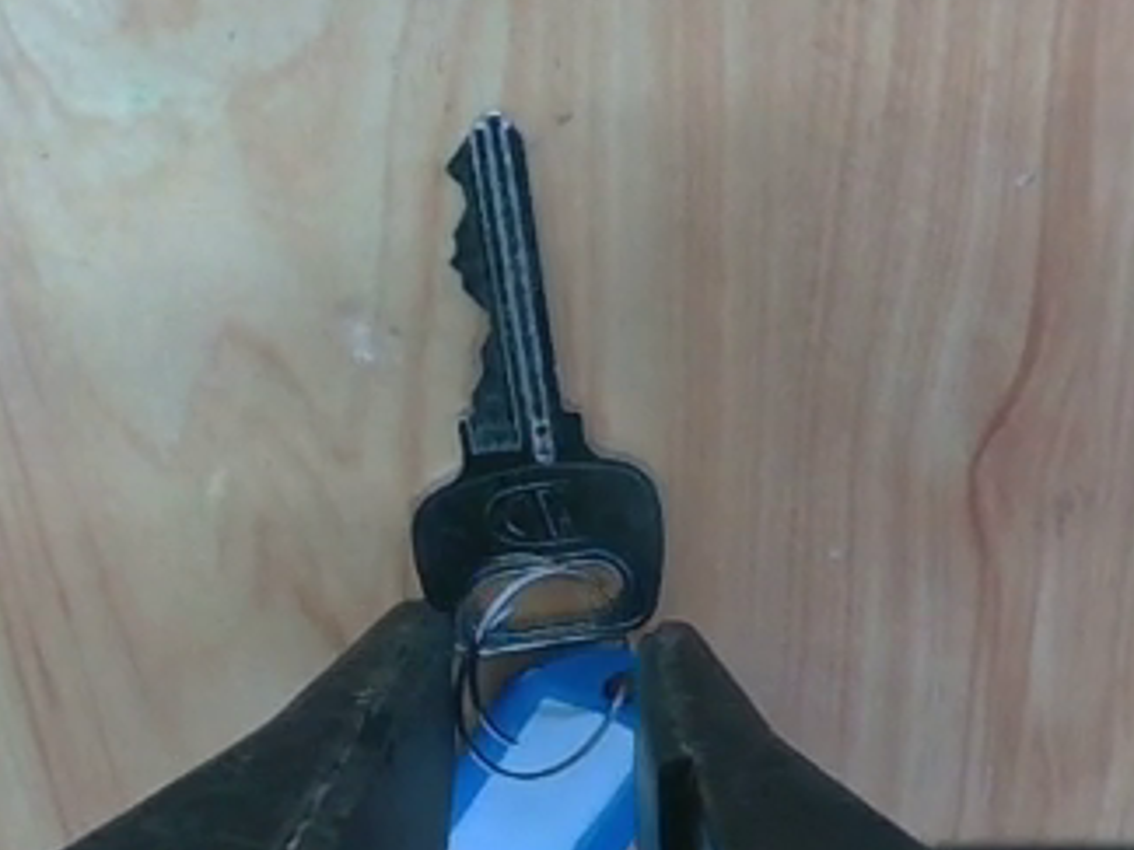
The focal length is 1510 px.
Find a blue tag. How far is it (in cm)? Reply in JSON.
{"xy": [533, 827], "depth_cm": 15.9}
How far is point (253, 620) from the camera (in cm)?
14.8
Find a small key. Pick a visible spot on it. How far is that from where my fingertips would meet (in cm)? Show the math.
Where the fingertips would meet: pixel (537, 649), depth ≈ 14.9 cm
Small key: pixel (544, 512), depth ≈ 14.6 cm
Ahead = object depth − fingertip depth = 14.6 − 14.9 = -0.3 cm
Right of the fingertips ≈ 0.1 cm
Down from the fingertips ≈ -1.4 cm
Distance = √(ahead² + right² + down²) = √((-0.3)² + 0.1² + (-1.4)²) = 1.4 cm
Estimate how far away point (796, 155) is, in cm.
13.7
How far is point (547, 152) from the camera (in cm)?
13.4
